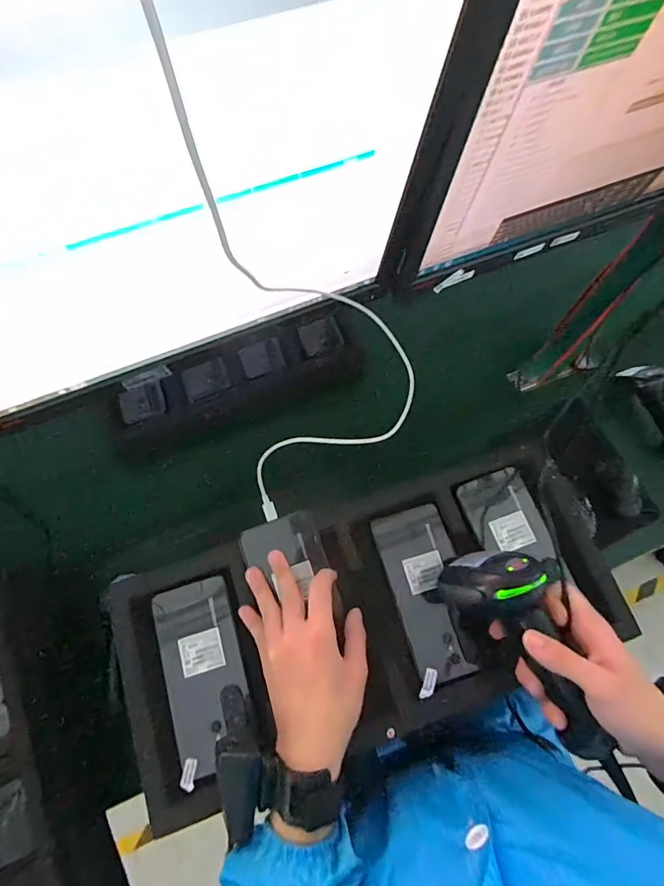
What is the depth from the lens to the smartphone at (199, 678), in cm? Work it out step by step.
Edge pixels: (178, 586), (214, 773)
Real size across the line of sight ≈ 18.5 cm
Size in the image = √((214 − 178)² + (773 − 586)²) = 190 px
Focal length ≈ 450 px
Depth = focal length × real size ÷ size in the image = 450 × 18.5 ÷ 190 = 43.8 cm
